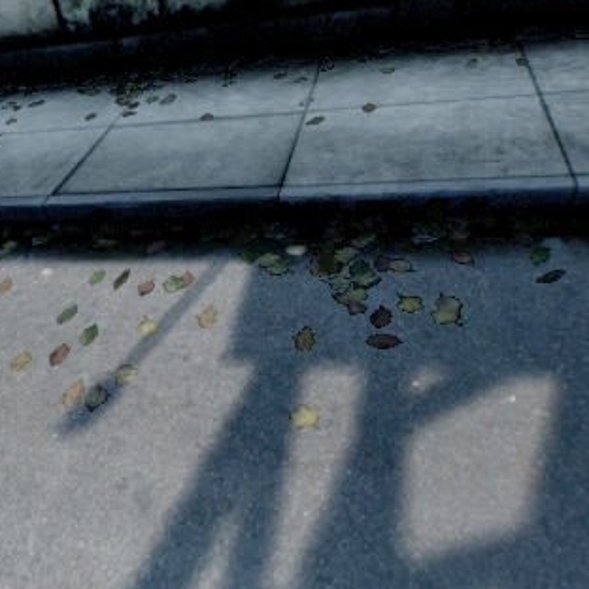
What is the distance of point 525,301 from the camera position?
3.46 meters

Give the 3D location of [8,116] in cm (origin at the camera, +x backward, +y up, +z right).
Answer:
(-634, 196, -316)

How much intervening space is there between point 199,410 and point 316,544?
92 centimetres

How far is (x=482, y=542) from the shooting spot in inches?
93.4

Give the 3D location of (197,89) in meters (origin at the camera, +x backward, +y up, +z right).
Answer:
(-6.23, 2.11, -1.03)

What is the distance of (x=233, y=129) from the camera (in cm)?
529

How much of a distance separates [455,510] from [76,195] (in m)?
3.58

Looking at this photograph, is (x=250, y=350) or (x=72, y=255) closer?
(x=250, y=350)

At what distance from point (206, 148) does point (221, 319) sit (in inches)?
80.7

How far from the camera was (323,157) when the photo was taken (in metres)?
4.65

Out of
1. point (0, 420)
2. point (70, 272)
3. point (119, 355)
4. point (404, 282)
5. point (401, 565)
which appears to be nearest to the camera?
point (401, 565)

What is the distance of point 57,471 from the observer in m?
2.75

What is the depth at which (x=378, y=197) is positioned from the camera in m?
4.18

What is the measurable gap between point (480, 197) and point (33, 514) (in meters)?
3.22

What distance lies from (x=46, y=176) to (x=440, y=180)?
3180mm

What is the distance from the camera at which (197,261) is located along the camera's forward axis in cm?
407

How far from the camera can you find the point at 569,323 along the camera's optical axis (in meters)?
3.29

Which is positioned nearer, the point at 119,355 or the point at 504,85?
the point at 119,355

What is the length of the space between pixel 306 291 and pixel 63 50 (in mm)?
5030

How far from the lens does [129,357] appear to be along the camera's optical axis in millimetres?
3353

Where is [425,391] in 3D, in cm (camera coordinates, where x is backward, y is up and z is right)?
(-299, -47, 61)

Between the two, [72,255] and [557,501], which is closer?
[557,501]

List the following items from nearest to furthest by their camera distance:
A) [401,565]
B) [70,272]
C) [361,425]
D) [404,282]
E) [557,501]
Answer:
[401,565]
[557,501]
[361,425]
[404,282]
[70,272]
